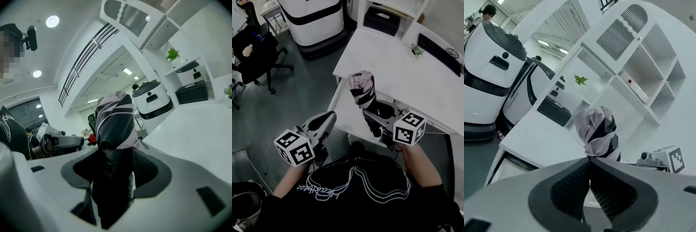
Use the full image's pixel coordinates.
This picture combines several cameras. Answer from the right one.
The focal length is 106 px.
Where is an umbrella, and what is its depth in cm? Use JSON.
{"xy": [598, 131], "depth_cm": 18.1}
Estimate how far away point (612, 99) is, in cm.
124.5
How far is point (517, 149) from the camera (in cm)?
27.3
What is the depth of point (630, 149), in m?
1.00
